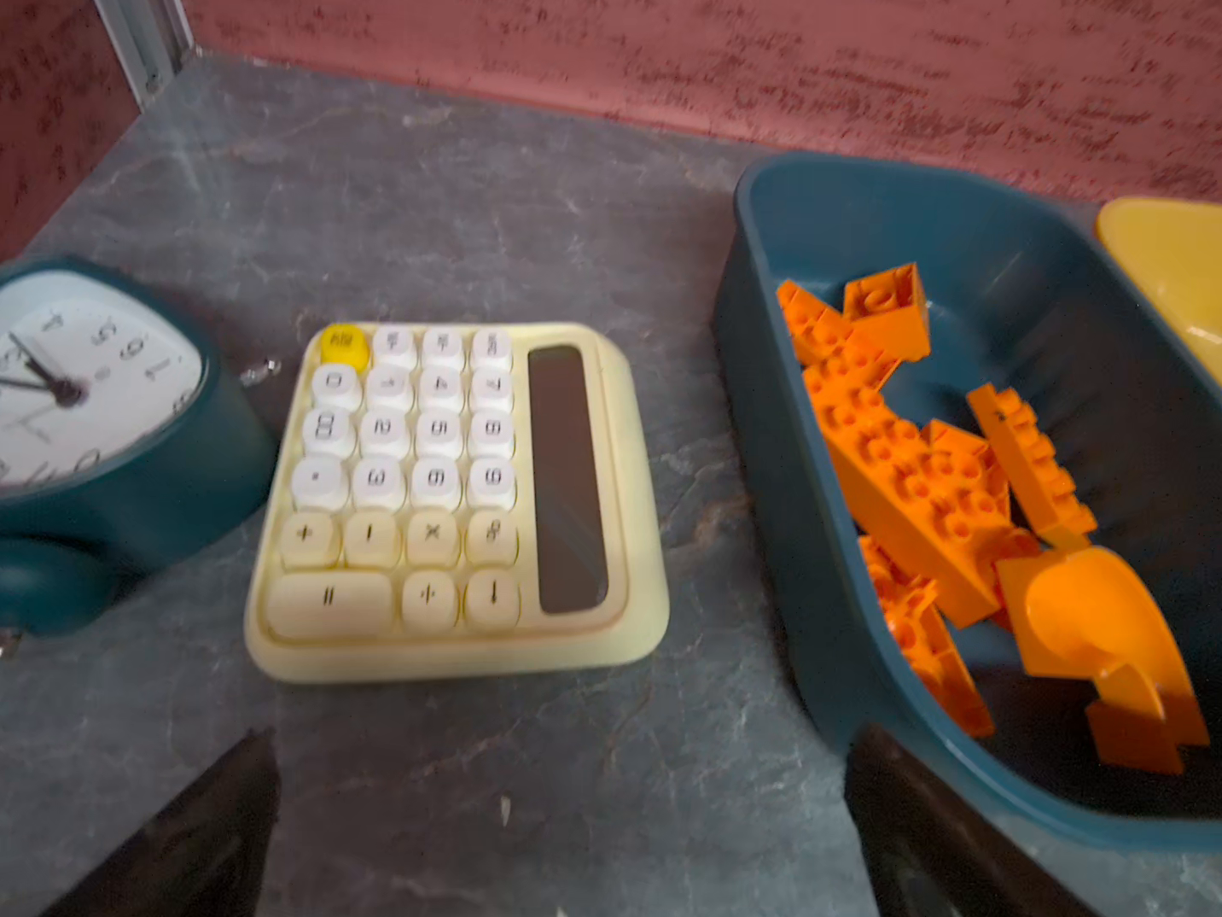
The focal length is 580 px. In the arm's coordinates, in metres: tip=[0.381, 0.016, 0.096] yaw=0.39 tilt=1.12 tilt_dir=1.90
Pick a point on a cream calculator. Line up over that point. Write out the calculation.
Cream calculator: at (457, 499)
Where the gripper would land: (522, 814)
Gap right in the image ≈ -0.026 m
Gap up in the image ≈ 0.078 m
Image right, in the arm's axes = (cos(yaw), sin(yaw)) = (cos(0.39), sin(0.39)) = (0.925, 0.380)
Image up, in the arm's axes = (-sin(yaw), cos(yaw)) = (-0.380, 0.925)
Move = gap right * image right + gap up * image up = -0.026 * (0.925, 0.380) + 0.078 * (-0.380, 0.925) = (-0.054, 0.062) m
New position = tip + move = (0.381, 0.016) + (-0.054, 0.062) = (0.327, 0.078) m
Length of the move = sqrt((-0.054)^2 + 0.062^2) = 0.082 m
Already lined up (within 0.02 m)? 0.082 >= 0.02, so no
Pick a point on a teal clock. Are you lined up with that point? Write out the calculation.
Teal clock: at (51, 422)
Where the gripper would land: (522, 814)
Gap right in the image ≈ -0.138 m
Gap up in the image ≈ 0.080 m
Image right, in the arm's axes = (cos(yaw), sin(yaw)) = (cos(0.39), sin(0.39)) = (0.925, 0.380)
Image up, in the arm's axes = (-sin(yaw), cos(yaw)) = (-0.380, 0.925)
Move = gap right * image right + gap up * image up = -0.138 * (0.925, 0.380) + 0.080 * (-0.380, 0.925) = (-0.158, 0.022) m
New position = tip + move = (0.381, 0.016) + (-0.158, 0.022) = (0.223, 0.038) m
Length of the move = sqrt((-0.158)^2 + 0.022^2) = 0.160 m
Lined up (within 0.02 m)? 0.160 >= 0.02, so no
